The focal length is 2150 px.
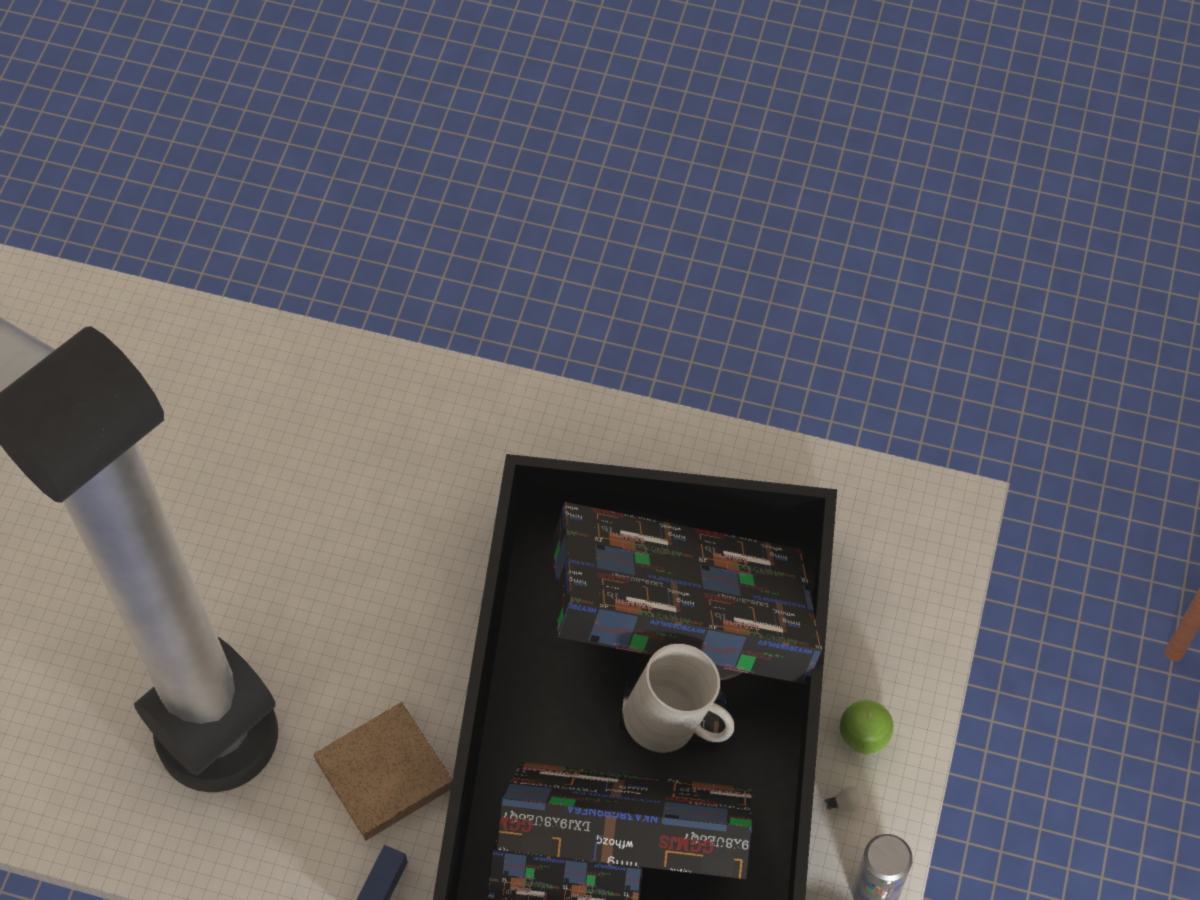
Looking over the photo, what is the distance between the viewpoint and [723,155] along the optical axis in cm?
372.7

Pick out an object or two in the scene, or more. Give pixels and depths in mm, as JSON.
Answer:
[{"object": "mug", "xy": [679, 690], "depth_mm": 2494}, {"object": "box", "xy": [684, 592], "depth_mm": 2465}]

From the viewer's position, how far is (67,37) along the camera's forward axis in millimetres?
3856

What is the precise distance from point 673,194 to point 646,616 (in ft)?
4.674

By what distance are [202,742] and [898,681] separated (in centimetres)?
82.2

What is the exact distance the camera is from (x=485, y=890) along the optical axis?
2454 mm

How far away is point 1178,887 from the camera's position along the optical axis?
10.140 feet

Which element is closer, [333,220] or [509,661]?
[509,661]

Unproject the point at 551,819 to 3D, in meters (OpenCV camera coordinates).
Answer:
(-0.052, 0.396, 2.307)

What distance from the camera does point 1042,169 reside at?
12.178 ft

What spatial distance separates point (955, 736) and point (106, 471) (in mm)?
1105

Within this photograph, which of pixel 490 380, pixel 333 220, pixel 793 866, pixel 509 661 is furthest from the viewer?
pixel 333 220

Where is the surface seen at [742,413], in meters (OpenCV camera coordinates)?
(0.230, -0.059, 3.475)

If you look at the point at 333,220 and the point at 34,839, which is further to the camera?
the point at 333,220

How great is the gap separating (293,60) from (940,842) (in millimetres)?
1780

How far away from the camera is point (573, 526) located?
98.93 inches

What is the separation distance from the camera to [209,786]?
2494 mm

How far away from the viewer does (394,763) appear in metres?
2.507
